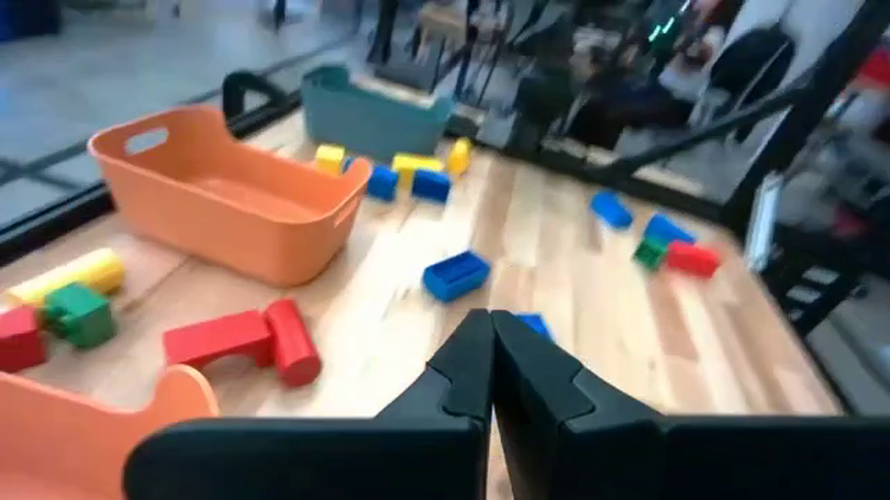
The real-world width of the green block seen at (78, 318) is close to 42 mm.
The range from the camera to the smaller orange bin seen at (227, 215) is 347 mm.
The segment joining the smaller orange bin seen at (227, 215) and the green block seen at (78, 318) has a length of 115 mm.
